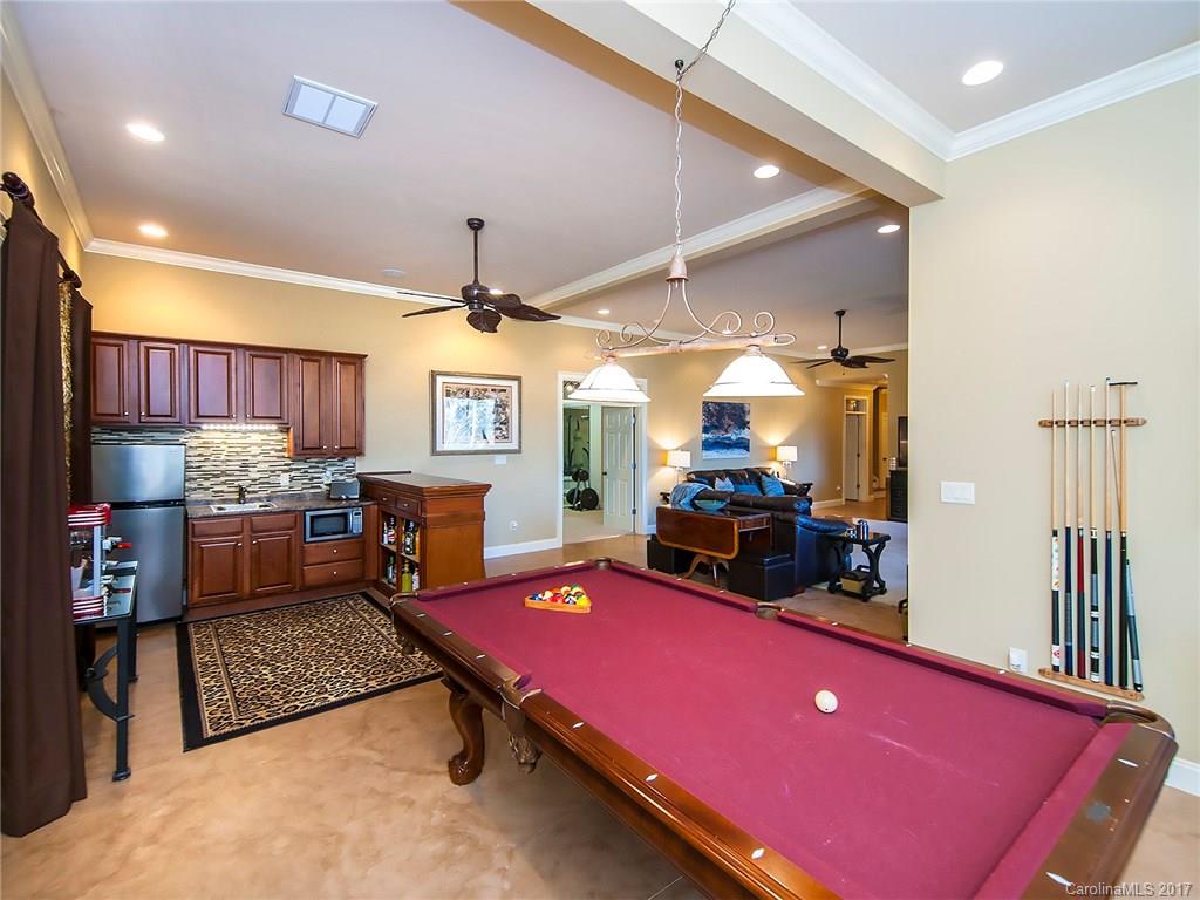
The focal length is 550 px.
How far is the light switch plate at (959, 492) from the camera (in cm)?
313.0
